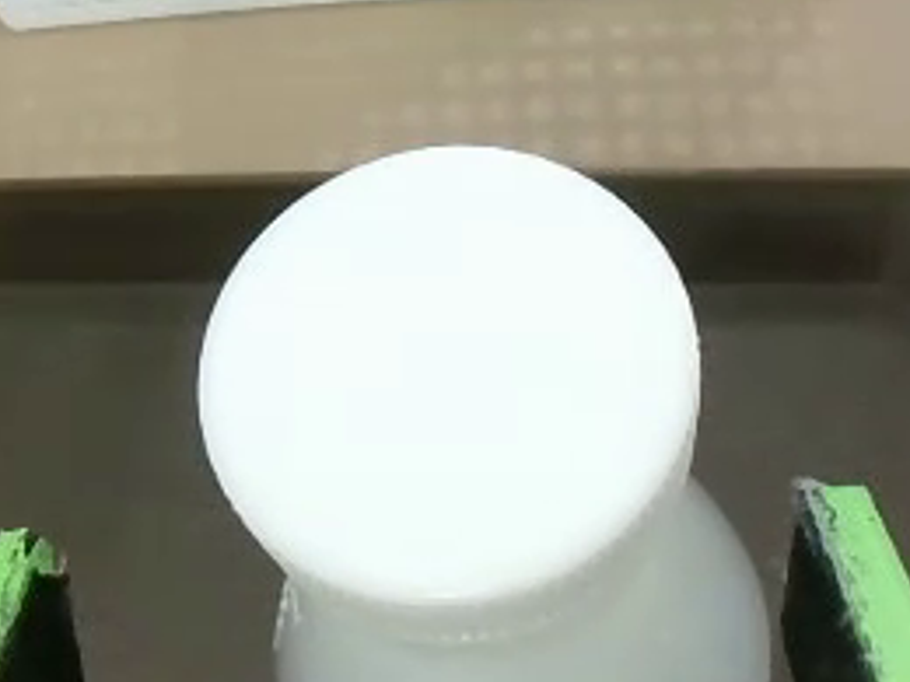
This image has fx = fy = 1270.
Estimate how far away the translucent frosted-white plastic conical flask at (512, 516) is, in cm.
12.2
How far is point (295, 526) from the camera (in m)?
0.118
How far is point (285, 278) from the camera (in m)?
0.131
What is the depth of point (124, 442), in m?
0.316
